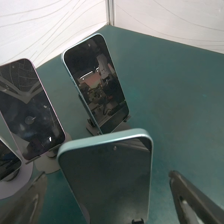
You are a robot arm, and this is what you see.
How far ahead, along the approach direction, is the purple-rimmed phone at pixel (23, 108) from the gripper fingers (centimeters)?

11.6 cm

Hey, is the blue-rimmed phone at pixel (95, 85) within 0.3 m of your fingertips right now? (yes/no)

Yes

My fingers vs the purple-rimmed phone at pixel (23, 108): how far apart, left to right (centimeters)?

Left: 13.0 cm

